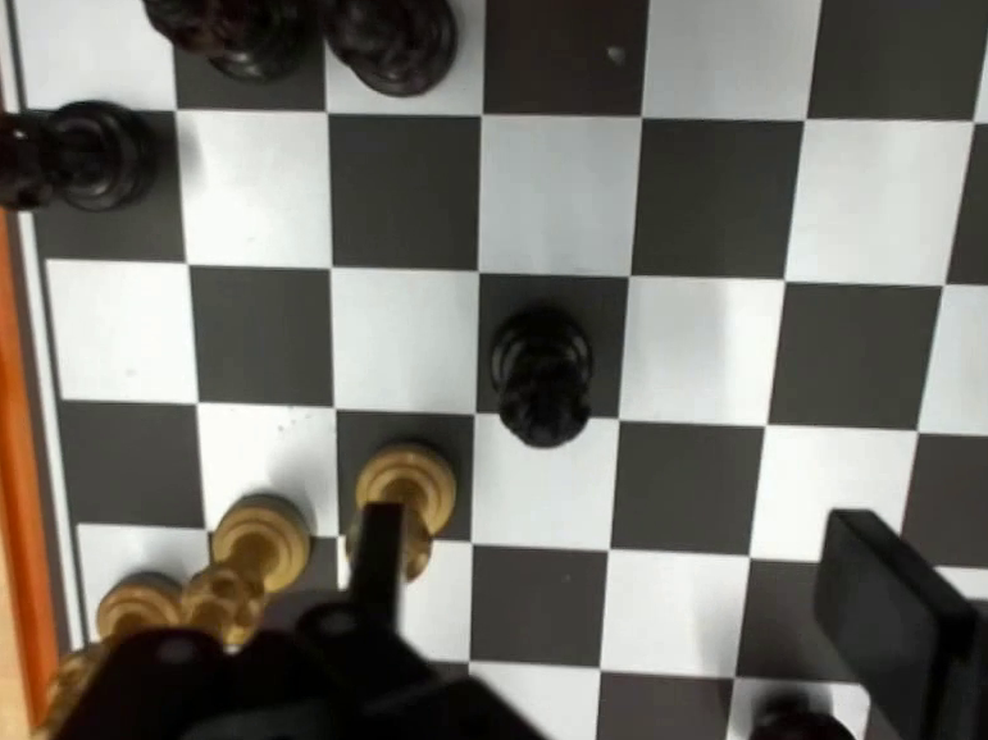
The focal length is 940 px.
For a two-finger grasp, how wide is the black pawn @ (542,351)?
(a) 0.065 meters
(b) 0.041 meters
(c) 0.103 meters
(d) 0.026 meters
d
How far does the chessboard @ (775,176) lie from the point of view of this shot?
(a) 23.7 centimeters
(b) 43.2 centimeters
a
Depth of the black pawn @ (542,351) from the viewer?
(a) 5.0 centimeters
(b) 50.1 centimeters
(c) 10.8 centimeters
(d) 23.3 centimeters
d
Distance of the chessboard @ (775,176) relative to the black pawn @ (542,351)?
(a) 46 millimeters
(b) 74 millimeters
b
